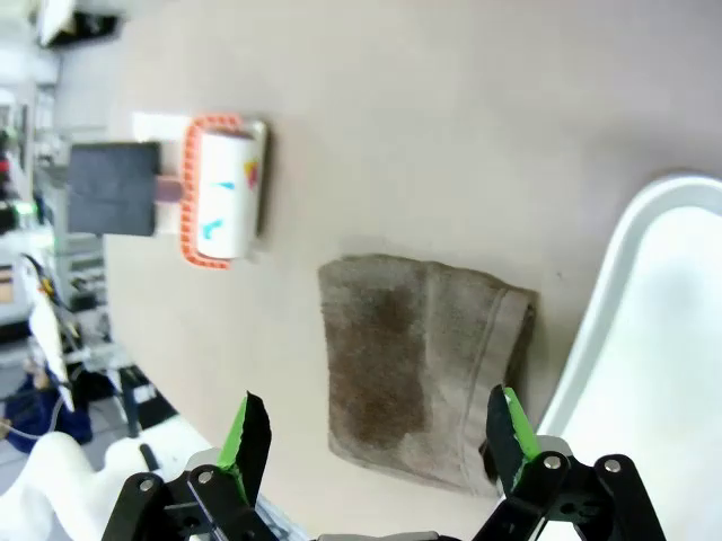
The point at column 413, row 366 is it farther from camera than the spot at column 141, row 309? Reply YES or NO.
NO

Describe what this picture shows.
Two black gripper jaws with green edges reach over a beige table holding a folded brownish cloth, a white tray and a lint-roller-like object with an orange edge, with a cluttered room in the background.

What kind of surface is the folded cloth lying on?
A plain beige tabletop

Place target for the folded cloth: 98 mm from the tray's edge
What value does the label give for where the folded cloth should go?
98 mm

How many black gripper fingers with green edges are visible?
Two

